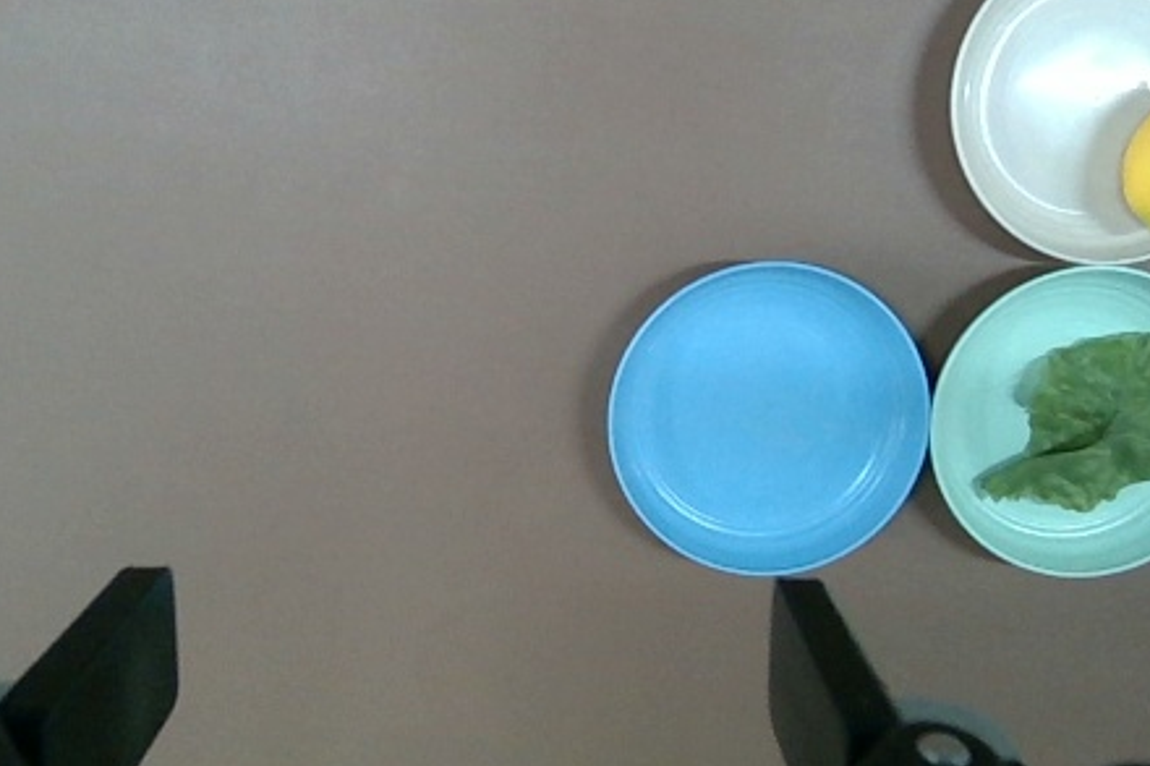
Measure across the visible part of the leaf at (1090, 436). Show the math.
Physical size ≈ 9.6 cm
Edges: (1056, 352), (1114, 494)
Apparent size = √((1114 - 1056)² + (494 - 352)²) = 153 px
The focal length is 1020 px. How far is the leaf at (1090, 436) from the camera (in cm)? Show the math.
Depth = focal length × physical size / apparent size = 1020 × 9.6 / 153 = 64.0 cm
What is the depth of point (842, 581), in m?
0.651
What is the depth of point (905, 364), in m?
0.616
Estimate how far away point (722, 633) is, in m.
0.655
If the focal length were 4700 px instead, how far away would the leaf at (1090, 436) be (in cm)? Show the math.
Depth = focal length × physical size / apparent size = 4700 × 9.6 / 153 = 294.9 cm
